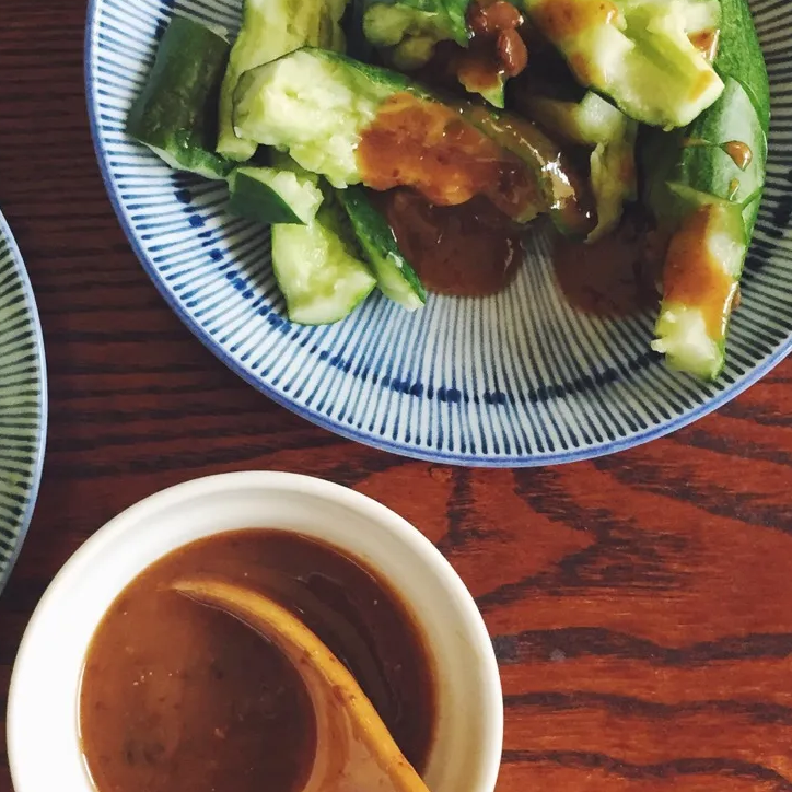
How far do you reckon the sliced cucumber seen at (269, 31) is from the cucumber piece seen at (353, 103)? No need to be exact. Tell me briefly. Straight line: 2 cm.
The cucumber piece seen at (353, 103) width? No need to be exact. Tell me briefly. Looks like 2 cm.
